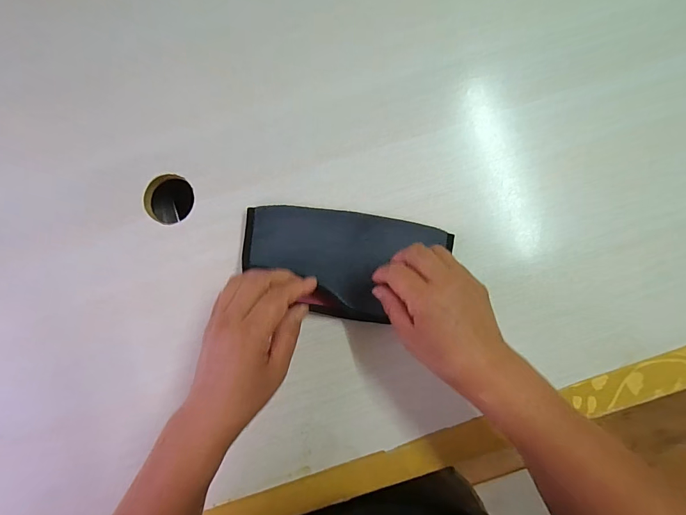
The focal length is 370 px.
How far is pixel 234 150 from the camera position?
1.345 feet

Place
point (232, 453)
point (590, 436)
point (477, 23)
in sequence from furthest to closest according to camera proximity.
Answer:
point (477, 23) → point (232, 453) → point (590, 436)

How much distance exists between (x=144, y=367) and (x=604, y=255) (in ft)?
1.656

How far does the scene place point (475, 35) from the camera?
16.89 inches

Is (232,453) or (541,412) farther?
(232,453)

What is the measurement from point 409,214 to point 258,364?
0.718 feet

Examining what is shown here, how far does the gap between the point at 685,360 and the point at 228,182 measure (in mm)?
529

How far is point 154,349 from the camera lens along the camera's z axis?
0.387 m

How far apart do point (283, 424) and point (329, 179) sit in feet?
0.873

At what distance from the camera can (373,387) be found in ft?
1.284

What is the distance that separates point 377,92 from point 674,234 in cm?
36.5

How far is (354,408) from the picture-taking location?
39.2 cm

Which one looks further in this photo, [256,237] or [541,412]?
[256,237]

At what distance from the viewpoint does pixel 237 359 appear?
28.8 cm

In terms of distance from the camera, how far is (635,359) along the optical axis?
0.400m

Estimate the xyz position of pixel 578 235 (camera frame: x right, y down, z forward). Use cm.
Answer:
(25.6, -2.4, 40.6)

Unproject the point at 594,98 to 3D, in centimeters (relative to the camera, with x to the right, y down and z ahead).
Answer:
(27.6, -17.4, 41.1)

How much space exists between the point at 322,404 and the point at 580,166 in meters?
0.381

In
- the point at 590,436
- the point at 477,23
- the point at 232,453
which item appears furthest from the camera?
the point at 477,23

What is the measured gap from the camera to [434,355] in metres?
0.300

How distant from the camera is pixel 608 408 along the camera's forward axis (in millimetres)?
398

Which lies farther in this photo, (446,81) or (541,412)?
(446,81)

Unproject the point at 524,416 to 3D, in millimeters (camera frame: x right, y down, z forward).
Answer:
(138, 120, 284)
